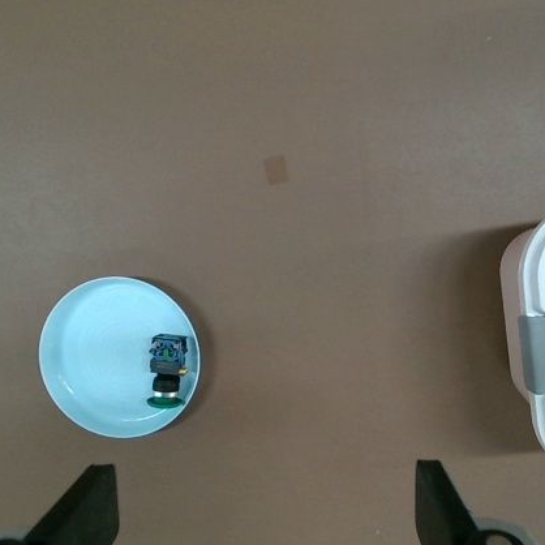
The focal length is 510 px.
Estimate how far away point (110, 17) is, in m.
0.553
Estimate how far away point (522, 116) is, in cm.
53.7
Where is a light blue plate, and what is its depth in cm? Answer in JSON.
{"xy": [98, 333], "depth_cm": 58.3}
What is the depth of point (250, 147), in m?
0.556
